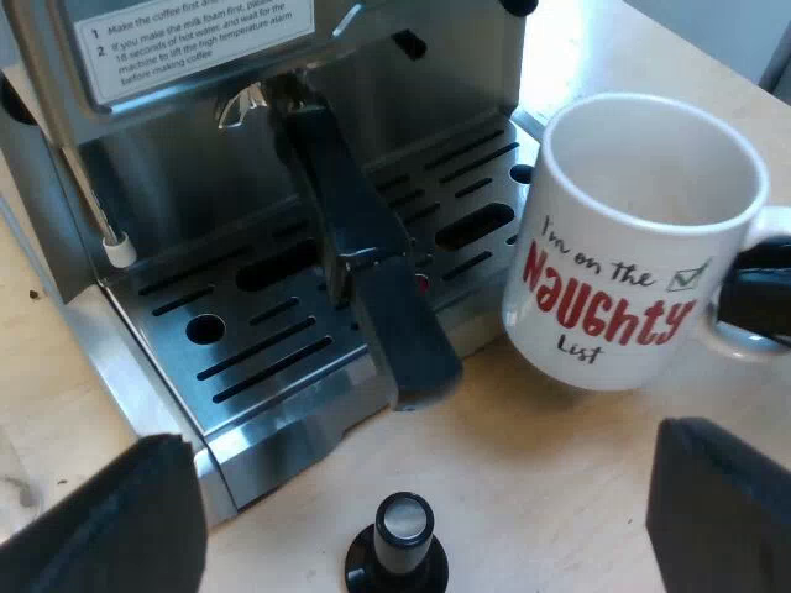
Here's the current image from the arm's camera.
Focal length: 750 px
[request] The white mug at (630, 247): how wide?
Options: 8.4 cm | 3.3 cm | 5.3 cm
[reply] 8.4 cm
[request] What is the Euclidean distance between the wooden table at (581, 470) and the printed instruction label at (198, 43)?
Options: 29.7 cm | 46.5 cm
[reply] 29.7 cm
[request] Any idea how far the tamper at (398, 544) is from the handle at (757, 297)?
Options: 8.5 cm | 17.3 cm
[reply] 17.3 cm
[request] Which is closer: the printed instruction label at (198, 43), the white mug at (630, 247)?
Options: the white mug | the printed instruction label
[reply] the printed instruction label
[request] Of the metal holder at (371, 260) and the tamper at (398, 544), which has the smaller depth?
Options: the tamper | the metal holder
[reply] the metal holder
